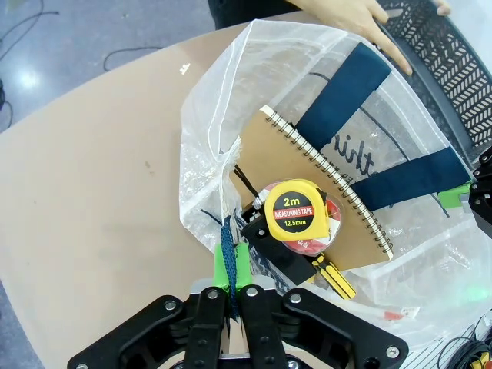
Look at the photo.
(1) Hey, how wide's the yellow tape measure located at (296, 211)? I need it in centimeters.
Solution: 5.0 cm, roughly.
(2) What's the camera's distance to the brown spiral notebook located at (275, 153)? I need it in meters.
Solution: About 0.240 m.
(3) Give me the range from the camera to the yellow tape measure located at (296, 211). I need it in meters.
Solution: 0.220 m, roughly.
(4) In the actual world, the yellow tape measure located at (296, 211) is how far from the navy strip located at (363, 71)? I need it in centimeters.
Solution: The distance is about 12.3 cm.
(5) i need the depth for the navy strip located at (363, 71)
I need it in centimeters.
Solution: Maybe 18.7 cm.
